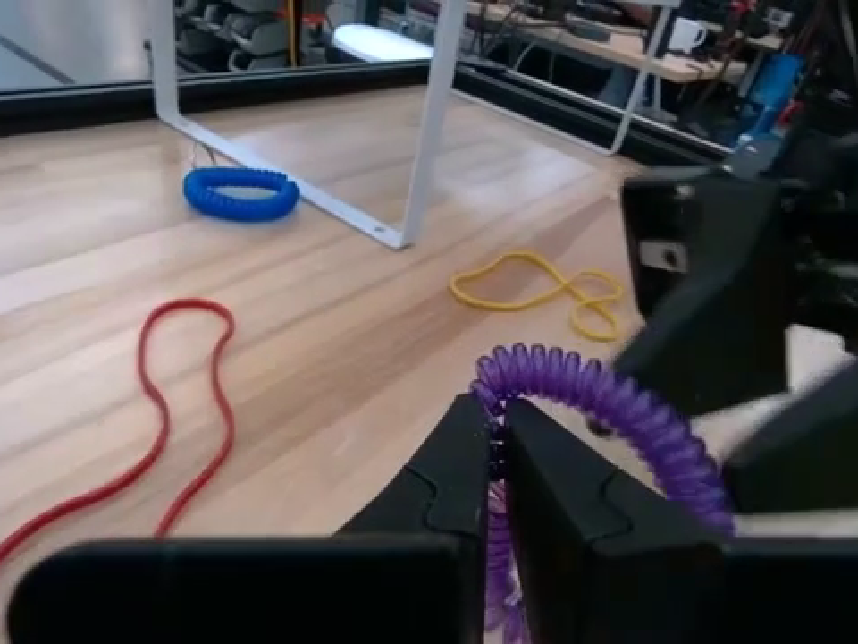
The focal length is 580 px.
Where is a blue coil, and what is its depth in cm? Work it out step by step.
Location: (249, 211)
Edge pixels: (185, 195), (299, 195)
Apparent size = 299 - 185 = 114 px
Real size: about 5.7 cm
Depth = focal length * real size / apparent size = 580 * 5.7 / 114 = 29.0 cm
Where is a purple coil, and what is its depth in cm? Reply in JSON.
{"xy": [522, 372], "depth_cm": 10.6}
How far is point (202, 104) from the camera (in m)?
0.406
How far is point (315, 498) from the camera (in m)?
0.171
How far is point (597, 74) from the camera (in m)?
2.015
